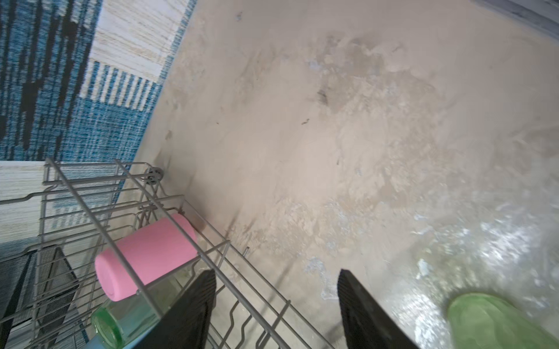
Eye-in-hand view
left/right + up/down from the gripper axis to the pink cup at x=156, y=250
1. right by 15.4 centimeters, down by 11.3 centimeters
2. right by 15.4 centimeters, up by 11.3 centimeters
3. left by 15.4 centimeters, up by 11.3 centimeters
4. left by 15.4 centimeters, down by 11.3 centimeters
4
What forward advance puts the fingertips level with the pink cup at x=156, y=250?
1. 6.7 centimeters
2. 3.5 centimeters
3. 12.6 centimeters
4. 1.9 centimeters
3
